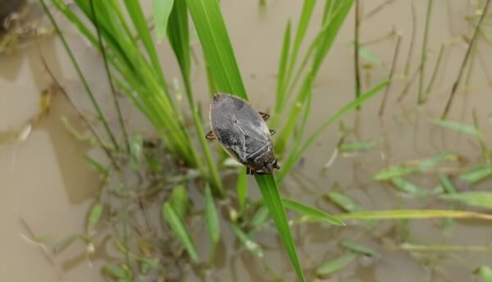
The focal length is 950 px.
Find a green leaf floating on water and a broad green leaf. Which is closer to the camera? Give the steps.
Green leaf floating on water: at (335, 264), depth ≈ 28.6 cm
Broad green leaf: at (279, 218), depth ≈ 21.4 cm
Comparison: 21.4 < 28.6
Answer: broad green leaf
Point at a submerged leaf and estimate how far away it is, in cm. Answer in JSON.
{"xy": [180, 230], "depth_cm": 28.1}
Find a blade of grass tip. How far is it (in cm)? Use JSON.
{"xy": [323, 126], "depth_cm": 27.5}
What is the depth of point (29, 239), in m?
0.294
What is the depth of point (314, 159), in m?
0.302
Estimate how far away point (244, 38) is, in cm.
31.4
